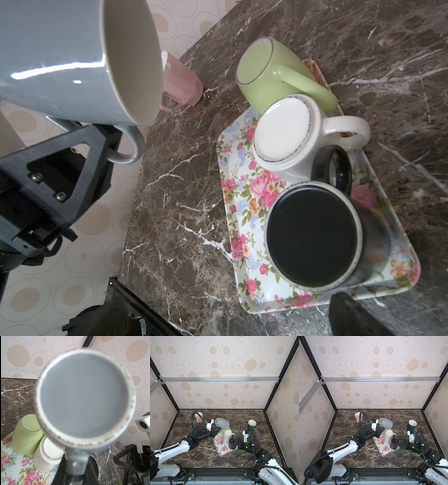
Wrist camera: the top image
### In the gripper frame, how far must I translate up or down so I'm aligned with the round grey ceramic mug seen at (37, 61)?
9 cm up

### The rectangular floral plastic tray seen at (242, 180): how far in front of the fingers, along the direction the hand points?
27 cm

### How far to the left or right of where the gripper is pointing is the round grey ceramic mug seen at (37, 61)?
10 cm left

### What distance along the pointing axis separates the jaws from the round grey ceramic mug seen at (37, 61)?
7 cm

